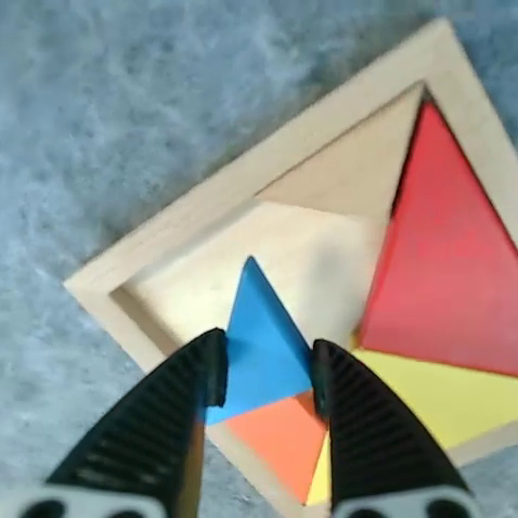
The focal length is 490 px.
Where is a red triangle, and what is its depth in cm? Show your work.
Pixel: (456, 300)
Endpoints: (362, 321), (511, 241)
Size in pixels = √((511 - 362)² + (321 - 241)²) = 169 px
Physical size ≈ 4.5 cm
Distance = focal length × physical size / size in pixels = 490 × 4.5 / 169 = 13.0 cm
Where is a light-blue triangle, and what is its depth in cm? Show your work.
Pixel: (269, 352)
Endpoints: (227, 340), (307, 359)
Size in pixels = √((307 - 227)² + (359 - 340)²) = 82 px
Physical size ≈ 2.0 cm
Distance = focal length × physical size / size in pixels = 490 × 2.0 / 82 = 12.0 cm
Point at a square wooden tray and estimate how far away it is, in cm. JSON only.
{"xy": [302, 203], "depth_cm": 12.6}
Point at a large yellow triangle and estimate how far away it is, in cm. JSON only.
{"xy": [462, 403], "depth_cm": 15.1}
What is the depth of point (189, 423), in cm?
9.1
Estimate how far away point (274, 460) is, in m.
0.17
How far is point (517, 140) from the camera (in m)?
0.12
